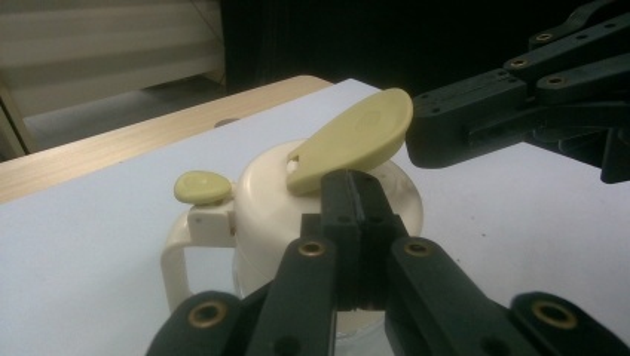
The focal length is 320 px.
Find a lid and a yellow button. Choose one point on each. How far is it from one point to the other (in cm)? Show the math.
Lid: at (360, 140), depth ≈ 10.1 cm
Yellow button: at (202, 187), depth ≈ 12.7 cm
Offset in the image plane ≈ 6.0 cm
Depth offset = 12.7 − 10.1 = 2.6 cm
Total distance = √(offset in the image plane² + depth offset²) = √(6.0² + 2.6²) = 6.5 cm
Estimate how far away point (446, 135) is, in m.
0.111
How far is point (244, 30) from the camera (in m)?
1.340
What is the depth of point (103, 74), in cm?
125.2
